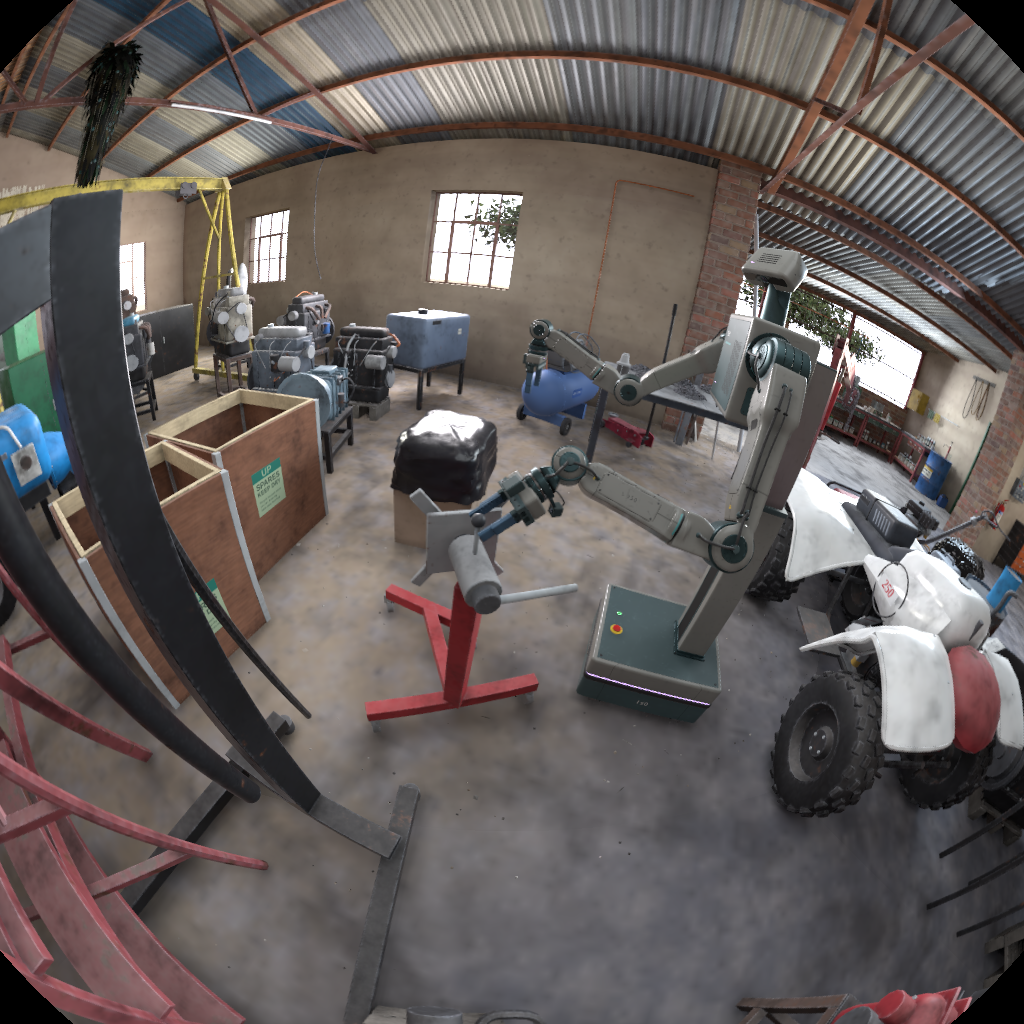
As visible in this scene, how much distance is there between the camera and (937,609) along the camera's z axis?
85.7 centimetres

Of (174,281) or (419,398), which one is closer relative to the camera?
(419,398)

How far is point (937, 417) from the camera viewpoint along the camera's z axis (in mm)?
5112

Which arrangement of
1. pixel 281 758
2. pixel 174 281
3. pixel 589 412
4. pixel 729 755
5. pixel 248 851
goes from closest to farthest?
pixel 281 758 < pixel 248 851 < pixel 729 755 < pixel 589 412 < pixel 174 281

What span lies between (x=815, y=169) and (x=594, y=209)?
2.541 metres

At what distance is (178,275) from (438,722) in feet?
31.977

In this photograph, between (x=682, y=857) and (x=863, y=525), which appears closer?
(x=682, y=857)

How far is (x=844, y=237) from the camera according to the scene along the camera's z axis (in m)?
3.070

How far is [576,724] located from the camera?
1.356m

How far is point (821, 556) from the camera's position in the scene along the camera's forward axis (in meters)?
1.514

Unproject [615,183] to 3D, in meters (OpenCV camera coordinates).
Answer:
(1.123, -3.563, 3.300)

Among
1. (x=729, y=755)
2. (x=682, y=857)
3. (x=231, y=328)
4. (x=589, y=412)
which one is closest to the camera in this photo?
(x=682, y=857)

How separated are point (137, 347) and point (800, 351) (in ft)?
15.941

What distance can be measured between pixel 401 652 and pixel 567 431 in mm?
2746

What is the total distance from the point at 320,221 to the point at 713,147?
17.132 feet

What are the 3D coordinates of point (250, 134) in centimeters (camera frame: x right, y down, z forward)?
(-367.8, -530.9, 304.9)

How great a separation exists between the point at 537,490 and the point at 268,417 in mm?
1922

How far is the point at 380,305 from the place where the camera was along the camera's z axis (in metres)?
4.873

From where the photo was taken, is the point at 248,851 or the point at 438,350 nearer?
the point at 248,851

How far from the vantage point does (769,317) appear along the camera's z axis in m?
0.815

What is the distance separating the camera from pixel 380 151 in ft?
12.140

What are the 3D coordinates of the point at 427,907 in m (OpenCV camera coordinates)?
(-0.237, 1.111, 0.737)

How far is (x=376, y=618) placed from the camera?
1653mm
